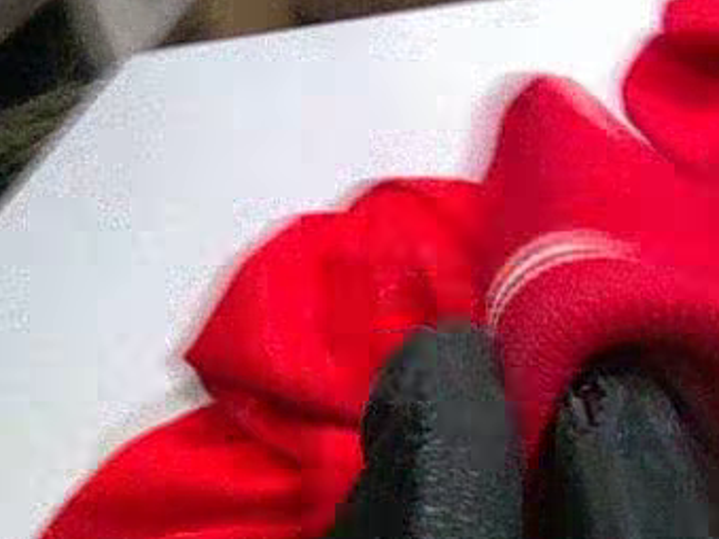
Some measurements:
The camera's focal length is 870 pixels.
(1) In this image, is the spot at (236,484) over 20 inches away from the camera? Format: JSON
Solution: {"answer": false}
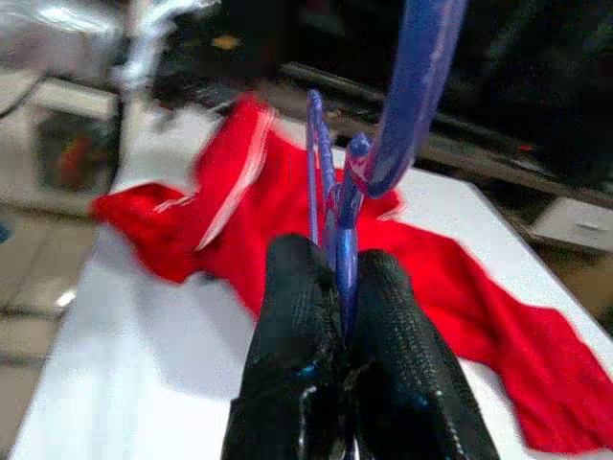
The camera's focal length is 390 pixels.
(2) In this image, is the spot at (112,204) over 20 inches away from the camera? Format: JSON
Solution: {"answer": false}
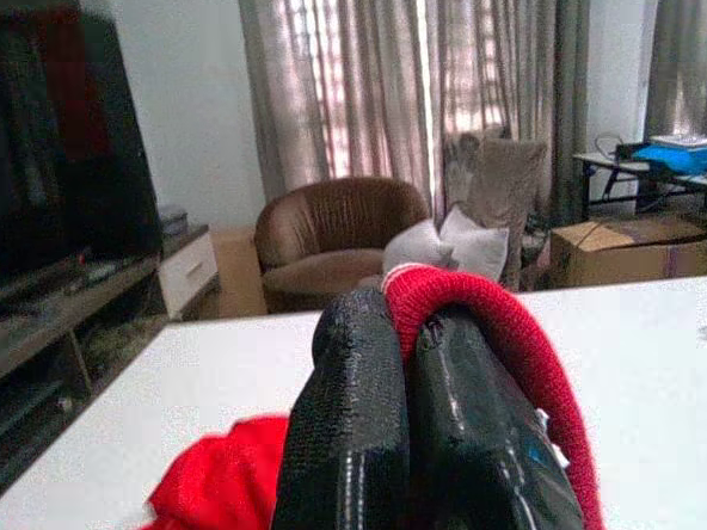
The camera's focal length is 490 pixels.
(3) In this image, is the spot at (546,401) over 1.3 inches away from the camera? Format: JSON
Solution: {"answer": true}
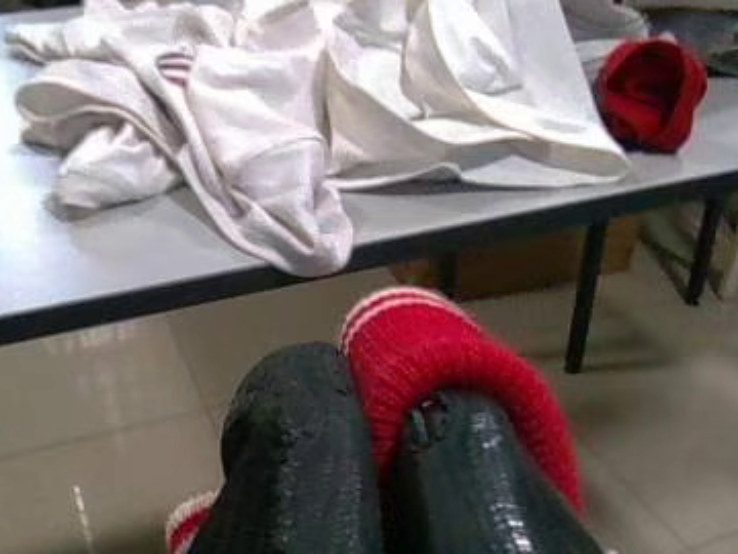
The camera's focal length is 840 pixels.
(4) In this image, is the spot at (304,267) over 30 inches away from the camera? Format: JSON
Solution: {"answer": false}
